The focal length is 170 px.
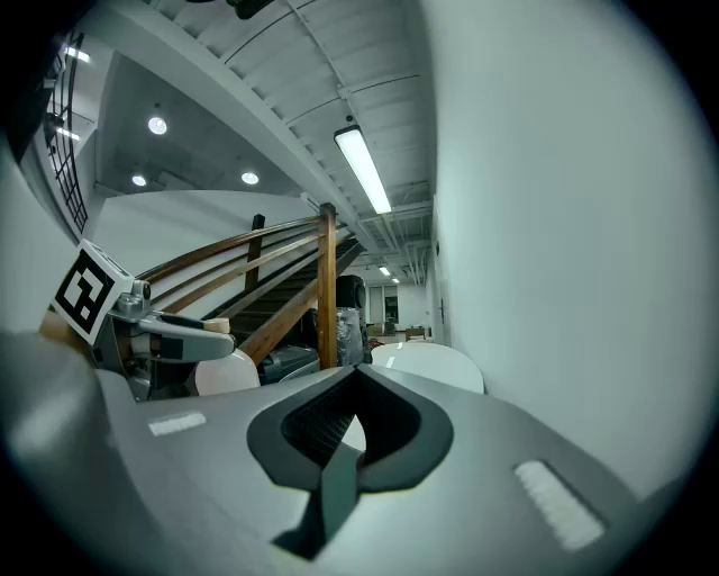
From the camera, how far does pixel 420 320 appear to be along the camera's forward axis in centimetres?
441.6

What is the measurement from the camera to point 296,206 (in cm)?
324.2

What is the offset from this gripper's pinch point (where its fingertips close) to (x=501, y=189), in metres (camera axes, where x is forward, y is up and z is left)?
(0.247, 0.320, -0.400)

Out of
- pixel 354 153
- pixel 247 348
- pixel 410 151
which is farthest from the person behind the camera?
pixel 410 151

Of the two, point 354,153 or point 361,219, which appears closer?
point 354,153

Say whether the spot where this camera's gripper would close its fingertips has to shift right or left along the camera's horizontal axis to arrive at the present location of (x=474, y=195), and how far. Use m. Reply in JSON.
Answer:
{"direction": "right", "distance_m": 0.467}

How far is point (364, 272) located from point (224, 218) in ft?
10.155

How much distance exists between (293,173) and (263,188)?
1.457 metres

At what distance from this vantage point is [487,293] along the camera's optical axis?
0.586 m

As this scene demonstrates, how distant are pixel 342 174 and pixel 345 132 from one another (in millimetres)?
817

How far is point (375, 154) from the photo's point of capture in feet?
4.664

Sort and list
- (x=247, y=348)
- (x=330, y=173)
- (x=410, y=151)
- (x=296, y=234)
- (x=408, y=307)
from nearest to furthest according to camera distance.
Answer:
1. (x=247, y=348)
2. (x=410, y=151)
3. (x=330, y=173)
4. (x=296, y=234)
5. (x=408, y=307)

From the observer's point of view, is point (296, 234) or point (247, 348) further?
point (296, 234)

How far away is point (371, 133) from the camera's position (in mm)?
1184

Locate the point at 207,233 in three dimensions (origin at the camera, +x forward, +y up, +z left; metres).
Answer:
(1.724, 0.679, 1.971)

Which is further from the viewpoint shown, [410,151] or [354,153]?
[410,151]

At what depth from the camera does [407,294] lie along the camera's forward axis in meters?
4.519

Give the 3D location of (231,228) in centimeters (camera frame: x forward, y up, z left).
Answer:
(206.0, 82.1, 184.0)

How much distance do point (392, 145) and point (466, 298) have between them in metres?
1.472

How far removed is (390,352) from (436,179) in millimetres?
1477

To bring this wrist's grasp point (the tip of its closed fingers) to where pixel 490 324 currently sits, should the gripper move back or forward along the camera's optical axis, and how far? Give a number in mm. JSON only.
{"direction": "forward", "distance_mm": 451}

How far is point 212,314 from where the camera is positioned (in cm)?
166.4

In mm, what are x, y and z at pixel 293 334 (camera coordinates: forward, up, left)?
(1926, -584, 788)

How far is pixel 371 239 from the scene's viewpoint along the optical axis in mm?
2915

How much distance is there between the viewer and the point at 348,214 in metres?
2.142

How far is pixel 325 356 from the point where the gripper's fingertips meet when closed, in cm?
169.2

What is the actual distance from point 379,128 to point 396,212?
41.94 inches
